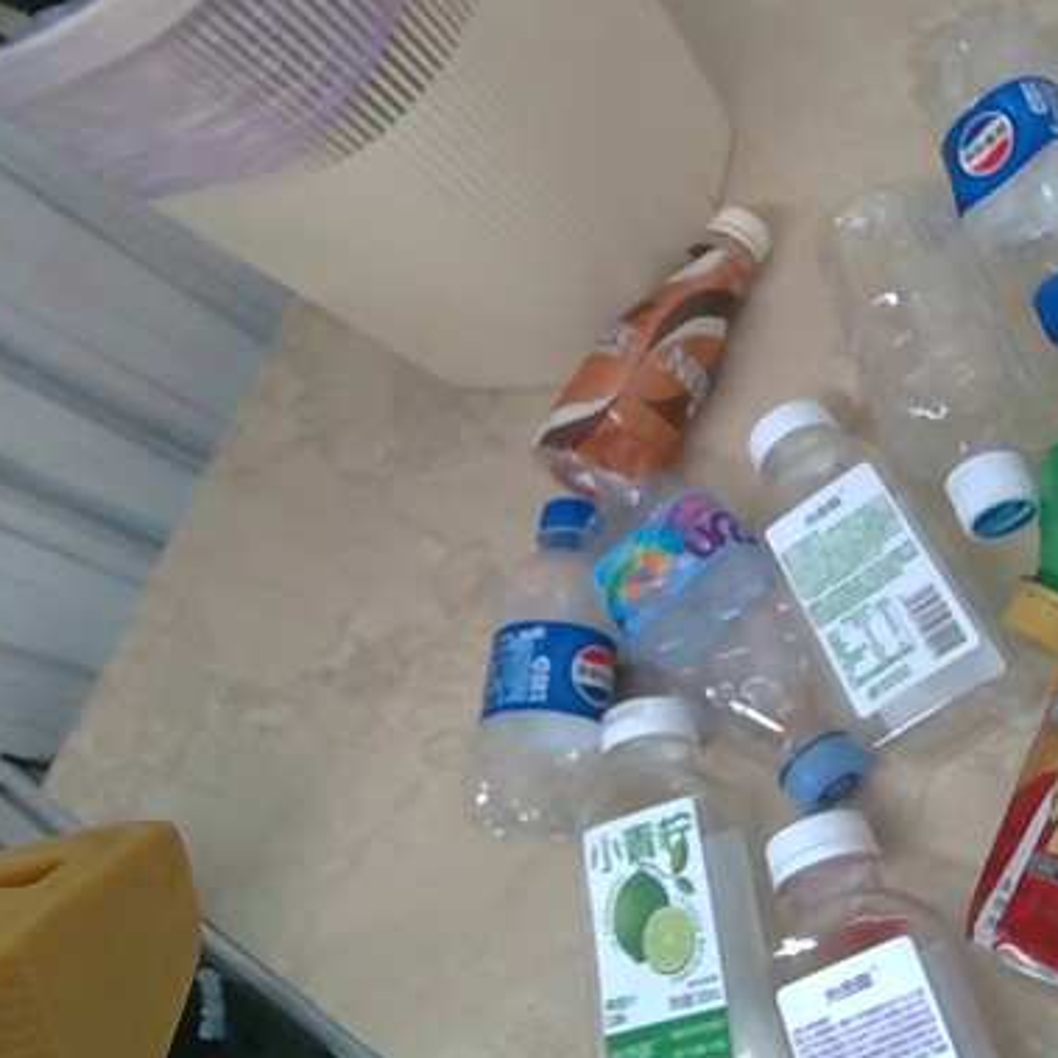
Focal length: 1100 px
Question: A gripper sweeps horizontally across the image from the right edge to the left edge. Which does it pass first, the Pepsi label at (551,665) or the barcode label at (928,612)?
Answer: the barcode label

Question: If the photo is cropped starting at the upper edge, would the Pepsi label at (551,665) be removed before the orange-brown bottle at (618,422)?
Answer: no

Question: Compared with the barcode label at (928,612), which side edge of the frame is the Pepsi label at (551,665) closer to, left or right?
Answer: left

